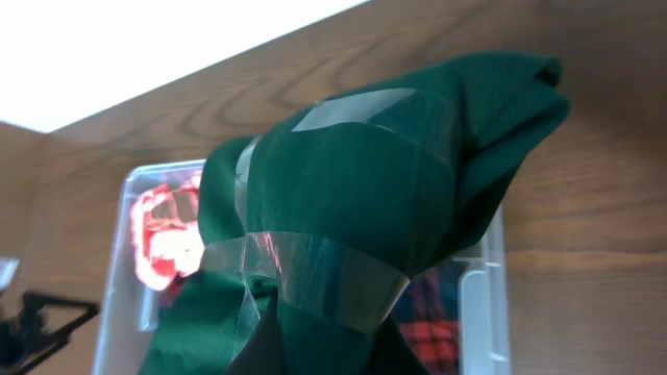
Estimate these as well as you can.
Seen from the camera, the surface at column 276, row 326 lies at a depth of 67 millimetres.
Seen from the camera, the surface at column 591, row 98 lies at a depth of 305 millimetres.
Seen from the camera, the surface at column 577, row 92 lies at a depth of 311 millimetres.
